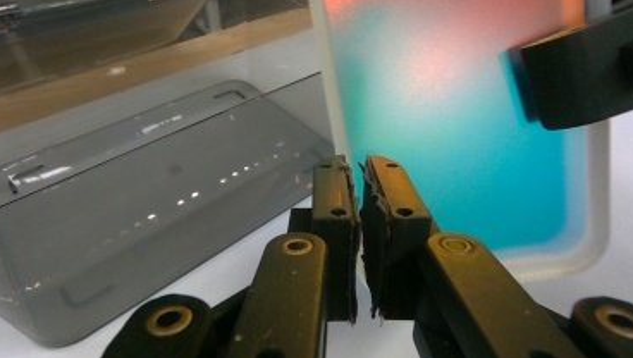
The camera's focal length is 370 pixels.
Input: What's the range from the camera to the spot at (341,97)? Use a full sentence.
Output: The camera's distance to the spot at (341,97) comes out to 12cm.
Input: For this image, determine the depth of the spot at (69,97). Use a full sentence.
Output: The distance between the lens and the spot at (69,97) is 28cm.
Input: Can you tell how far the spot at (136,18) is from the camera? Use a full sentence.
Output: The camera sees the spot at (136,18) at a depth of 28cm.
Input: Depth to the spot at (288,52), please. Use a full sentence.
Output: The camera sees the spot at (288,52) at a depth of 30cm.
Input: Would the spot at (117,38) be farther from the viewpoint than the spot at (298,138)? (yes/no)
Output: yes
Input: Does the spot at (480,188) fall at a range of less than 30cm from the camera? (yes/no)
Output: yes
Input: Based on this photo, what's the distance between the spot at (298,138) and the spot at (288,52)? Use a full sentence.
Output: The real-world distance between the spot at (298,138) and the spot at (288,52) is approximately 11cm.
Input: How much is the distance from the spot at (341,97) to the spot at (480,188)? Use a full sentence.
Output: Taking depth into account, the spot at (341,97) and the spot at (480,188) are 5cm apart.
